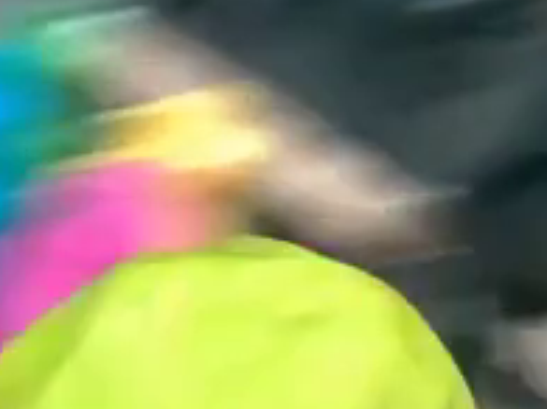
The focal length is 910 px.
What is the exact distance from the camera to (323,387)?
0.311ft

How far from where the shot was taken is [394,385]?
3.89 inches

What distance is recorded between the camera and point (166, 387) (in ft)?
0.301

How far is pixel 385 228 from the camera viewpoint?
0.810 m

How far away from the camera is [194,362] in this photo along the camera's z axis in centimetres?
9.5

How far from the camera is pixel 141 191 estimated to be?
384 millimetres

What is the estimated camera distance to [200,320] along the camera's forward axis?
9.9cm

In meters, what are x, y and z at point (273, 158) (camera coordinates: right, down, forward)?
(-0.004, -0.038, 0.809)

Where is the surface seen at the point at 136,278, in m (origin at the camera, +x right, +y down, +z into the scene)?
(-0.016, 0.009, 0.104)

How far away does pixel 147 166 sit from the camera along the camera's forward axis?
422 mm

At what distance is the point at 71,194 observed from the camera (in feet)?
1.211

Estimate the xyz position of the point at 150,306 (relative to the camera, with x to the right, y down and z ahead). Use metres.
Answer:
(-0.014, 0.011, 0.100)
